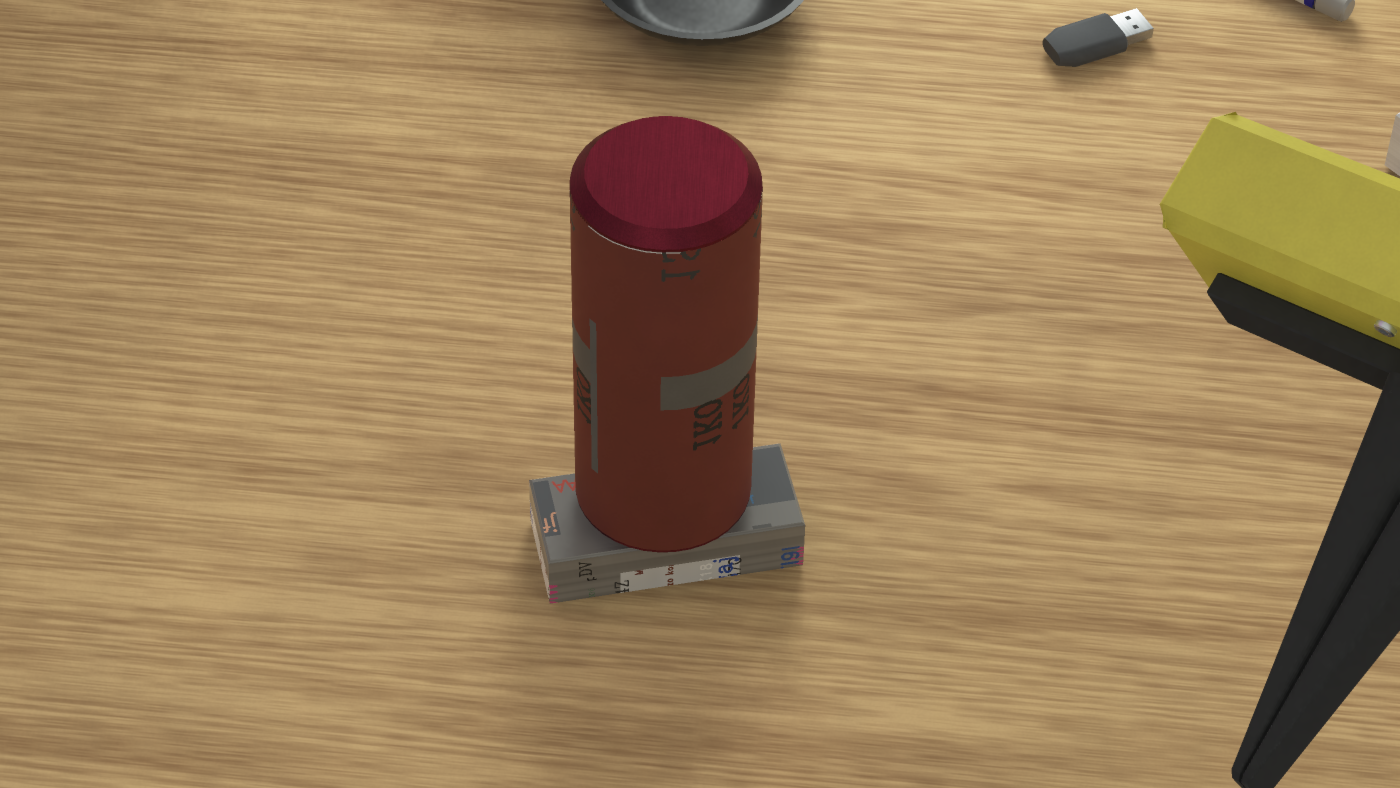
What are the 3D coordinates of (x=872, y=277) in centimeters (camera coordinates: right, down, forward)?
(5.7, -3.8, 111.2)

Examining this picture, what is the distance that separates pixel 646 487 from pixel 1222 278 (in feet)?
0.849

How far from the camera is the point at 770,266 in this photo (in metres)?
1.115

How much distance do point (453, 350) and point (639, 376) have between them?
0.157 m

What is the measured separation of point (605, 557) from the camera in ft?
3.293

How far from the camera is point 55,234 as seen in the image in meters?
1.120

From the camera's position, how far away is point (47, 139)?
3.778 feet

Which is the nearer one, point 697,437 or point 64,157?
point 697,437

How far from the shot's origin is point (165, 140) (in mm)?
1152

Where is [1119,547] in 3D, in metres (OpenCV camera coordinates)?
(0.129, 0.047, 1.034)

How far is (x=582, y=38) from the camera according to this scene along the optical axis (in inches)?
46.90

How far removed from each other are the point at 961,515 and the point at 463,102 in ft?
0.815

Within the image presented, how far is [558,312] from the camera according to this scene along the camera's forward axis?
1.099 m

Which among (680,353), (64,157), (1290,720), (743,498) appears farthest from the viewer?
(64,157)

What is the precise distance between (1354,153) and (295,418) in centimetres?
37.6

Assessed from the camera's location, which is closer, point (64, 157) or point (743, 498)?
point (743, 498)

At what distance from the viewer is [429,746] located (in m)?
0.978

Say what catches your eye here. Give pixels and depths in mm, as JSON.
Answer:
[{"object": "plug", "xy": [1096, 38], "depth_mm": 1183}]
